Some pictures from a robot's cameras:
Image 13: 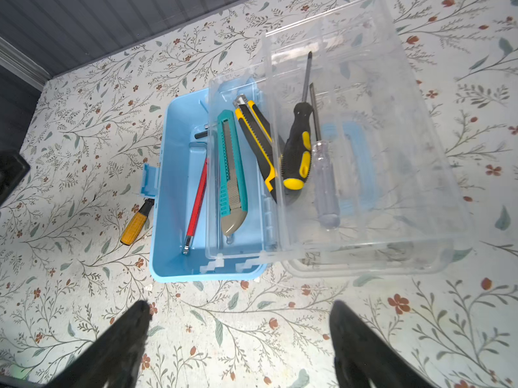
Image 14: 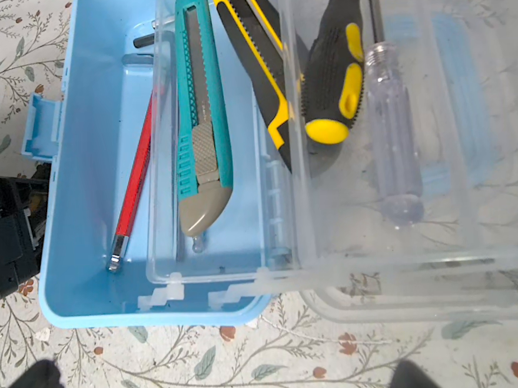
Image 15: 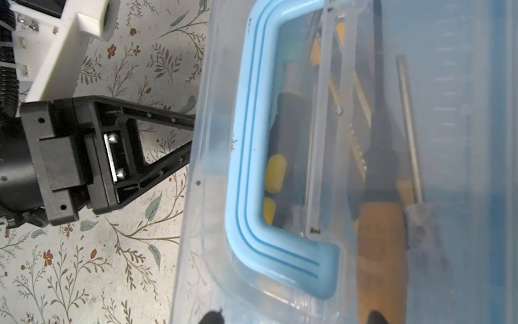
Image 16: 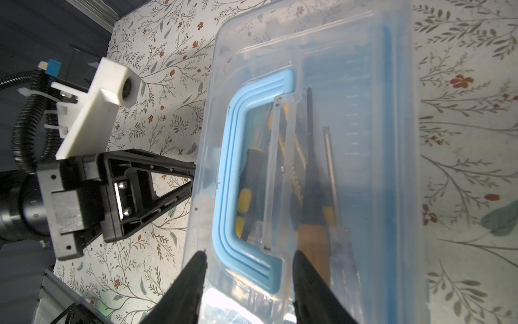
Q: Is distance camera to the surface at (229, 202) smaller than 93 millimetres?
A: No.
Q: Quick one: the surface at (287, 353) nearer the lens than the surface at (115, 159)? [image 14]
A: Yes.
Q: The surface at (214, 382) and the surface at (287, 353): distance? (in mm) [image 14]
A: 55
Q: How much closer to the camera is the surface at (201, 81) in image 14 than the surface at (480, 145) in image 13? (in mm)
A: 43
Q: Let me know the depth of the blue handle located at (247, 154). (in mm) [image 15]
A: 135
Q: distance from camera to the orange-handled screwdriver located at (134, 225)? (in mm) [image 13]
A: 362
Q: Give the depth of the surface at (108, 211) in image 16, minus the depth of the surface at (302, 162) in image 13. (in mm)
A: -54
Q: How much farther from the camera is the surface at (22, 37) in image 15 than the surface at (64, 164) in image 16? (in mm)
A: 84
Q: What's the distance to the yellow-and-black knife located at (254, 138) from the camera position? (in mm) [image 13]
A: 261
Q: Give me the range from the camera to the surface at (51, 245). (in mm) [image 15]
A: 406
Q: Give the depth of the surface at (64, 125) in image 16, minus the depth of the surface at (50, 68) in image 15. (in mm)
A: -49
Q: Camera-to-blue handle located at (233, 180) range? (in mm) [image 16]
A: 133
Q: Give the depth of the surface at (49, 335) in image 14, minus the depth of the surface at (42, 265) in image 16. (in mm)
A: -166
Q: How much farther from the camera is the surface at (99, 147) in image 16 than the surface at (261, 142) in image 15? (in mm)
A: 33
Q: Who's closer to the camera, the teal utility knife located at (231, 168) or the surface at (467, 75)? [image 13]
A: teal utility knife located at (231, 168)
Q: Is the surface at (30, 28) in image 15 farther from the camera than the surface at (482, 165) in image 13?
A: No.
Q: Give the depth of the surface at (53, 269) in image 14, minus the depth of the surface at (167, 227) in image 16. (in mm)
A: -58
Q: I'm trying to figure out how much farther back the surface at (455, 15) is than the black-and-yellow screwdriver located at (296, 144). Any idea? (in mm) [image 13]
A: 140
